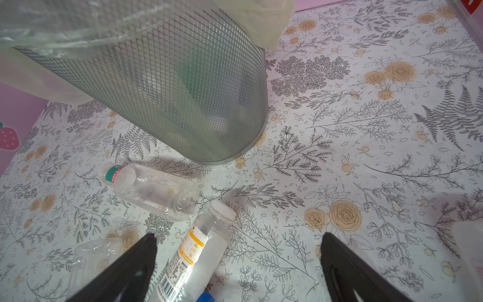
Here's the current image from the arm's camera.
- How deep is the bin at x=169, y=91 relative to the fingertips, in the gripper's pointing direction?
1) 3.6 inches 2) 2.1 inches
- 1
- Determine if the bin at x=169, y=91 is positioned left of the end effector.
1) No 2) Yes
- 2
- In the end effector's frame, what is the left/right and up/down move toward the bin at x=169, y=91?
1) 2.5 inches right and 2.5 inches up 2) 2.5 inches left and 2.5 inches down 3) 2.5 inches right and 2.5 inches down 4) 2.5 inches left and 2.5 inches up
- 4
